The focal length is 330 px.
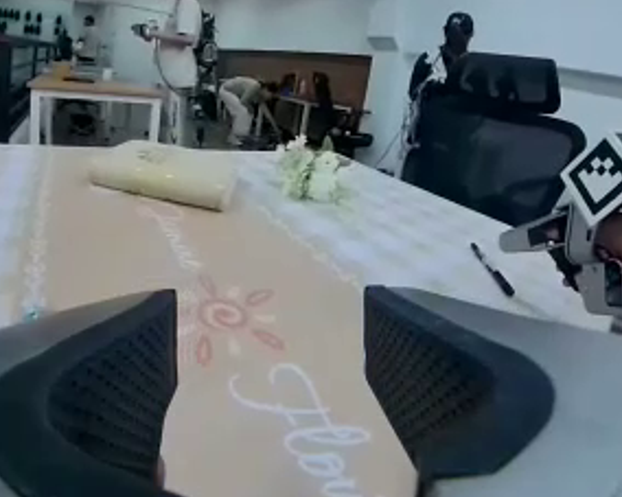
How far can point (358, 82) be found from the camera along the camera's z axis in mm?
3829

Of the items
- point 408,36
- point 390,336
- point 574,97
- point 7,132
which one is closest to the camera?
point 390,336

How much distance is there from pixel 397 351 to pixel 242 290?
27.3cm

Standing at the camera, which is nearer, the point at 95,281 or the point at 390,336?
the point at 390,336

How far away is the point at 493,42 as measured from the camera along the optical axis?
2.526m

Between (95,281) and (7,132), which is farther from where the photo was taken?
(7,132)

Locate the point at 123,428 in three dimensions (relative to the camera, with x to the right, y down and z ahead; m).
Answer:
(-0.044, 0.048, 0.077)

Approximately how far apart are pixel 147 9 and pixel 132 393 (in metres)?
5.956

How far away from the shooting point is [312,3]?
155.69 inches

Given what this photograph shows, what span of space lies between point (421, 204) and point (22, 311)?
69.0 centimetres

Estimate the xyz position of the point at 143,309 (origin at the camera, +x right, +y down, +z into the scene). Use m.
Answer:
(-0.045, 0.019, 0.087)

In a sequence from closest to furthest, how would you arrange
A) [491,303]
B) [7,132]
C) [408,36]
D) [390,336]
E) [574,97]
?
[390,336] < [491,303] < [7,132] < [574,97] < [408,36]

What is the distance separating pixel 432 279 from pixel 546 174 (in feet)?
2.471

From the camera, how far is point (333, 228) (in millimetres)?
521

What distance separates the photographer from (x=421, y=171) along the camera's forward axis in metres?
1.133

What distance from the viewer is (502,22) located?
2.399 meters

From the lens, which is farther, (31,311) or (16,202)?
(16,202)

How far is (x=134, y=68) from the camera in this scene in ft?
13.156

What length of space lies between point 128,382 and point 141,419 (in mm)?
16

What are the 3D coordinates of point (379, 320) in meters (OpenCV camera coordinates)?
(0.019, 0.020, 0.095)

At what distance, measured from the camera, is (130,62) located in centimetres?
393.2

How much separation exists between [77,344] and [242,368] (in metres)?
0.210

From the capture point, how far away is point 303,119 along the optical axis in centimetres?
392.1
